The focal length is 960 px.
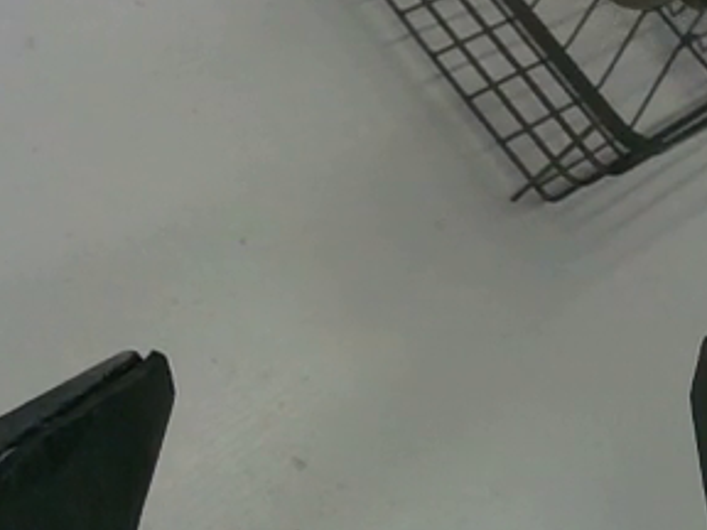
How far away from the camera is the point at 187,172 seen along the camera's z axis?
0.46 m

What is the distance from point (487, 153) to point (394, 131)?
2.11 inches

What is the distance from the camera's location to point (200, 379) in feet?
1.36

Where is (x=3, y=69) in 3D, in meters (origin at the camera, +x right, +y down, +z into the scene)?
(-0.156, -0.088, 0.450)

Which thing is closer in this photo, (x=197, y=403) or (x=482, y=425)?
(x=197, y=403)

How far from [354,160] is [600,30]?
0.664ft

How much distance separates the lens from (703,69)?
0.59 meters

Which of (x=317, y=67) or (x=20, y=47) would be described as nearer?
(x=20, y=47)

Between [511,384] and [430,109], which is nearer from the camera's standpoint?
[511,384]

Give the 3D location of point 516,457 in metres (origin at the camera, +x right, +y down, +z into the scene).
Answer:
(0.076, 0.090, 0.443)

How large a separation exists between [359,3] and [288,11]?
43 mm

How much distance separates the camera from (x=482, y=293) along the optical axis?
1.561 feet

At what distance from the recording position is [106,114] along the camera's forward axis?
17.95 inches

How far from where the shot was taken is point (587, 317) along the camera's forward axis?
48.9cm

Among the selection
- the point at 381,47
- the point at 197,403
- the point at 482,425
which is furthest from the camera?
the point at 381,47

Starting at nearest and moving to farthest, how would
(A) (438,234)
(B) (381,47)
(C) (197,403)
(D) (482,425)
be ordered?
1. (C) (197,403)
2. (D) (482,425)
3. (A) (438,234)
4. (B) (381,47)

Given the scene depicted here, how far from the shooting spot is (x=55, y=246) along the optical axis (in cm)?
42.1

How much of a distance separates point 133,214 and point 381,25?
18.3 cm

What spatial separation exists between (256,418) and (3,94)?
18.4cm

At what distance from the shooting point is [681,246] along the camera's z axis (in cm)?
53.1

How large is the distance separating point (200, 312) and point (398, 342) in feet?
0.30

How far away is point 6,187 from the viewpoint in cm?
42.6

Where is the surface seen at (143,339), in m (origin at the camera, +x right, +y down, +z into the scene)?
(-0.087, 0.031, 0.416)
